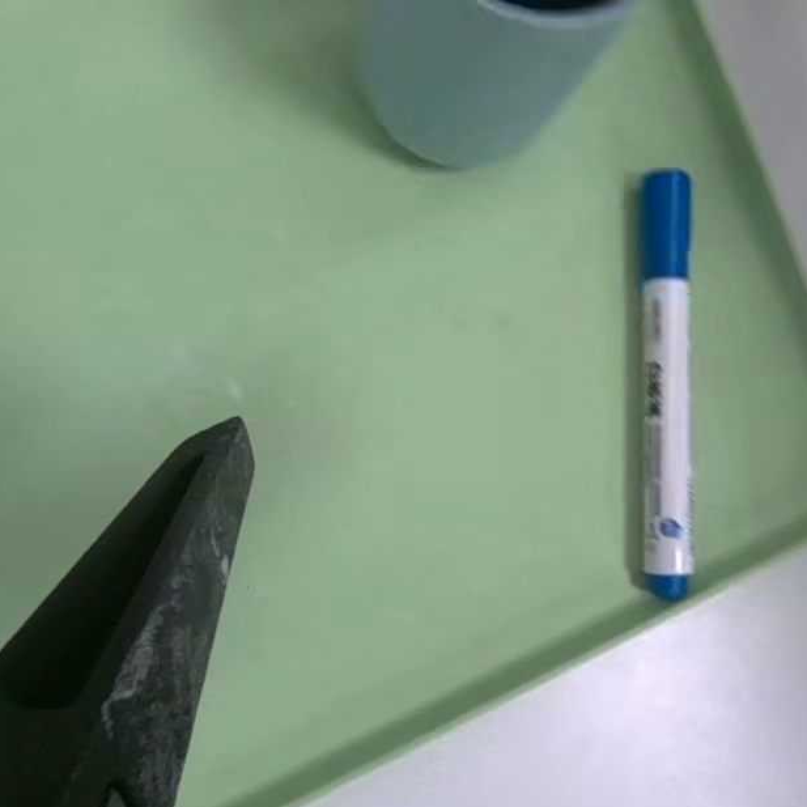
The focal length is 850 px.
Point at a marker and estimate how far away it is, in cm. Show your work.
Location: (670, 492)
Edge pixels: (665, 170), (669, 599)
Size in the image = √((669 - 665)² + (599 - 170)²) = 429 px
Real size ≈ 14.5 cm
Depth = focal length × real size / size in the image = 850 × 14.5 / 429 = 28.7 cm
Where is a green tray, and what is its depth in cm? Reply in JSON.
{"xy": [59, 233], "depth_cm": 25.4}
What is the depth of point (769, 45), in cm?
31.6
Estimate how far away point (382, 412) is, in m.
0.275
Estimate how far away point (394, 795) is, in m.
0.275
